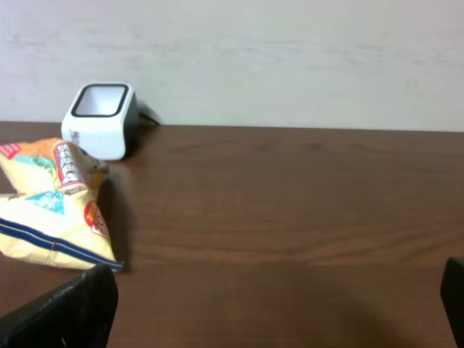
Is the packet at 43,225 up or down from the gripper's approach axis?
Move down.

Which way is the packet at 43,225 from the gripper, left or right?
Left for the packet at 43,225.

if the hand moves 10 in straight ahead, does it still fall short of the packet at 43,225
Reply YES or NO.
NO

